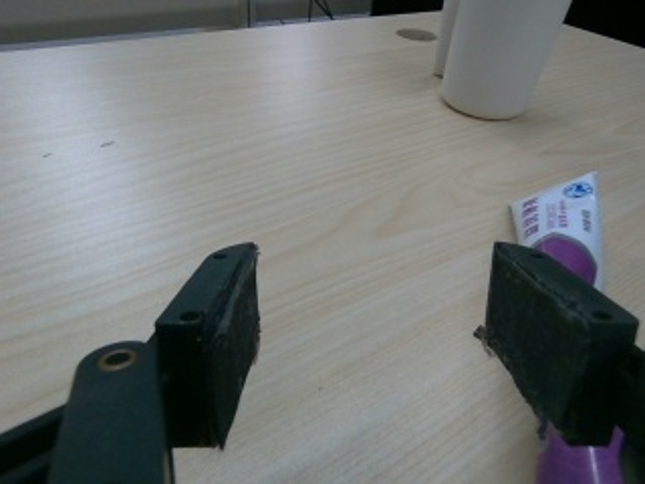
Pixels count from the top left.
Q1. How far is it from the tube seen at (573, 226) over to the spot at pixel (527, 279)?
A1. About 123 millimetres.

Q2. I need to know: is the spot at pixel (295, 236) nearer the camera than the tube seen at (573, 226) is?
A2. No.

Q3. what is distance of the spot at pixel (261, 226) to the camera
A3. About 218 millimetres.

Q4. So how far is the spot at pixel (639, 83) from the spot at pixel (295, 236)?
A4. About 427 millimetres.

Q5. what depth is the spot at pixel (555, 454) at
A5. About 107 millimetres.

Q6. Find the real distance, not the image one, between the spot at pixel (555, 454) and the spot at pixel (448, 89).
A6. About 294 millimetres.

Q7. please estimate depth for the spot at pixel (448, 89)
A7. About 340 millimetres.

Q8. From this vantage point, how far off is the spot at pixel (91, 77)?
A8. About 341 millimetres.

